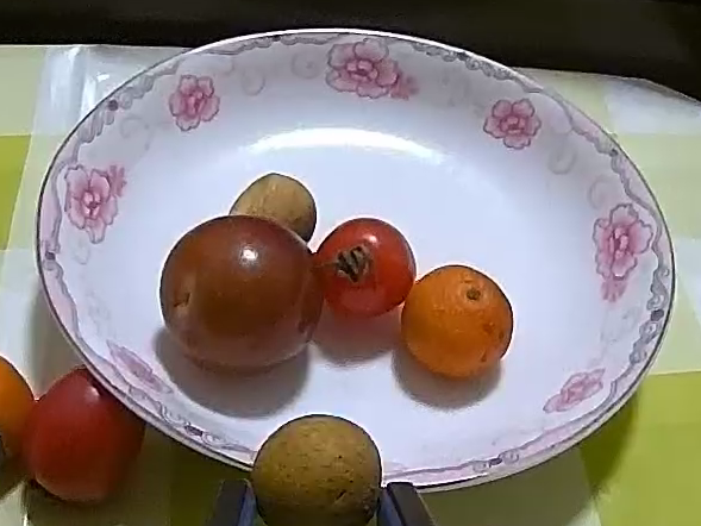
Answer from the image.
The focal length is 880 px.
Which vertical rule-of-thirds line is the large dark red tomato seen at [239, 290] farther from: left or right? Right.
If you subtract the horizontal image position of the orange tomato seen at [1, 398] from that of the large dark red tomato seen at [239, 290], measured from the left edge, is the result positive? Yes.
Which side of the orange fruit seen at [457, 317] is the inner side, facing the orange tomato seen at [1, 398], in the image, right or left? Left.
